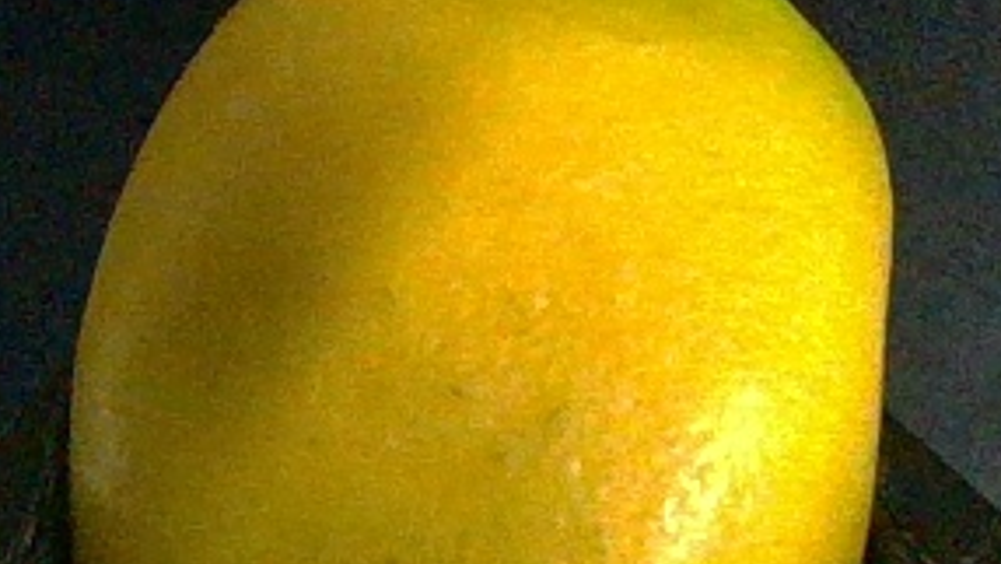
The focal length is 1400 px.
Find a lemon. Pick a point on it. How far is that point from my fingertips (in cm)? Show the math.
Where the fingertips would meet: pixel (439, 421), depth: about 10.0 cm
Lemon: pixel (488, 373), depth: about 7.0 cm
Forward = object depth - fingertip depth = 7.0 - 10.0 = -3.0 cm
Right of the fingertips: about 0.0 cm
Down from the fingertips: about -0.9 cm
Straight-line distance = sqrt(forward^2 + right^2 + down^2) = sqrt((-3.0)^2 + 0.0^2 + (-0.9)^2) = 3.1 cm
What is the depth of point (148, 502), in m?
0.077
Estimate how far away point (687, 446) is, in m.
0.070
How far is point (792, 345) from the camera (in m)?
0.073
